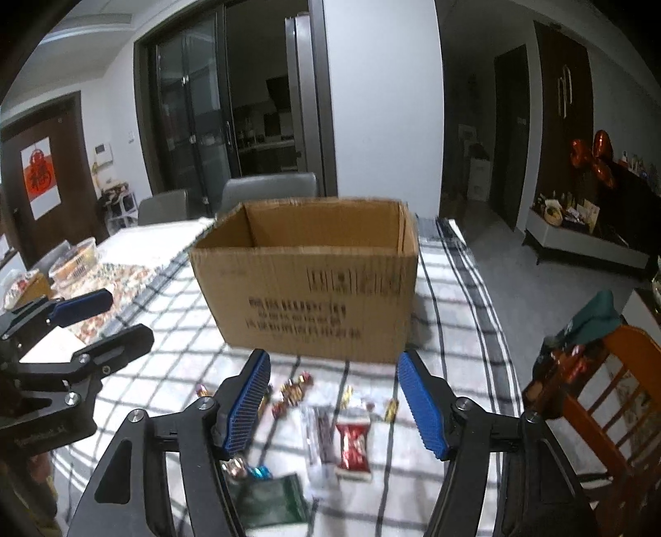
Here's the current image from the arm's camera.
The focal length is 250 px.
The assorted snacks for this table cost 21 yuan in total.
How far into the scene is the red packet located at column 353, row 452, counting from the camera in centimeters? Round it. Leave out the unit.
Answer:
19
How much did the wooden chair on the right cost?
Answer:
Can't tell from the photo.
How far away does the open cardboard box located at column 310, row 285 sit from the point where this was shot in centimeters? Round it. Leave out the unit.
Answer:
23
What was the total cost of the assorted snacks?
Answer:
21 yuan
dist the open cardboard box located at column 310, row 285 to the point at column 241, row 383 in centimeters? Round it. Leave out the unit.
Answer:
15
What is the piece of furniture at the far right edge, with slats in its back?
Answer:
It is a reddish-brown wooden chair.
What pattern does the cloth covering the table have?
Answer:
It has a checked pattern of dark lines on white.
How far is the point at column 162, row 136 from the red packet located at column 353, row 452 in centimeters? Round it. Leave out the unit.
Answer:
229
